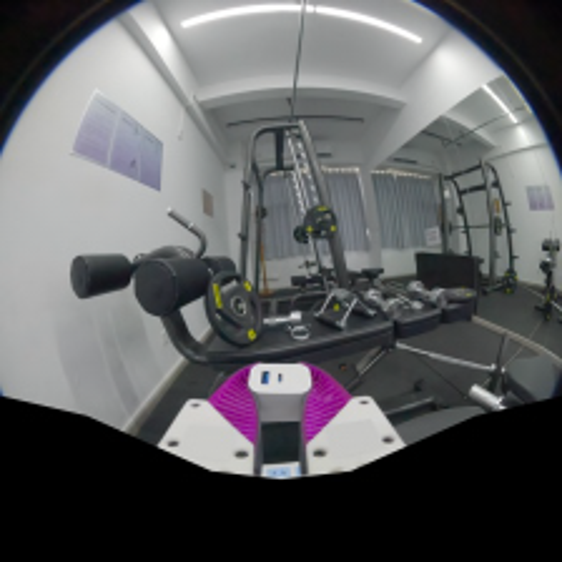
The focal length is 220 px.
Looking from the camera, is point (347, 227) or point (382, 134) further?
point (347, 227)

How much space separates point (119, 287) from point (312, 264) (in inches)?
116.12

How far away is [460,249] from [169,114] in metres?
5.985

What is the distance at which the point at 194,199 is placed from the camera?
2.215 meters

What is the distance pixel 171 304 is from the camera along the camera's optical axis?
18.12 inches

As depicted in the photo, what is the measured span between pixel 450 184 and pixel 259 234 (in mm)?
4394

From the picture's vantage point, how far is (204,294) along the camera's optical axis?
2.112 ft

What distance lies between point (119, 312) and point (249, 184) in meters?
1.585

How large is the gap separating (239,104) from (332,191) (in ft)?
8.486

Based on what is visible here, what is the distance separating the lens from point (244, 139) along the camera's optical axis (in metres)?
3.556

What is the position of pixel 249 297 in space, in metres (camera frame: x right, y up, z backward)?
(-0.113, -0.061, -0.778)

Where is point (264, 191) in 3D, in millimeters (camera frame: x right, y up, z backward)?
(-336, 1789, -4201)

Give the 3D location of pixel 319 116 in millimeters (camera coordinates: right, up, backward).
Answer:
(647, 2741, -2873)

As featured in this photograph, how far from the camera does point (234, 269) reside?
0.984 m

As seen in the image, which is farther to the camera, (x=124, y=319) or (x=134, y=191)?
(x=134, y=191)

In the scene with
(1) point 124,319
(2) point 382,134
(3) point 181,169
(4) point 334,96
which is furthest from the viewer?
(2) point 382,134

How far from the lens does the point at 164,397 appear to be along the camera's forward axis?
117.2 cm

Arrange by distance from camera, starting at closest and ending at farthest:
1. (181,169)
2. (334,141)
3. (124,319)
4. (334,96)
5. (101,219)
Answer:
(101,219), (124,319), (181,169), (334,96), (334,141)

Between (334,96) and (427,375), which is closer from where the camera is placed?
(427,375)

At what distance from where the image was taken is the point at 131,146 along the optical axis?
0.978 metres

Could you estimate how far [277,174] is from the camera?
4.124m

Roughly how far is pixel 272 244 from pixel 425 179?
4.147 m

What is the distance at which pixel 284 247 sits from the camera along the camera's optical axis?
4.379 meters
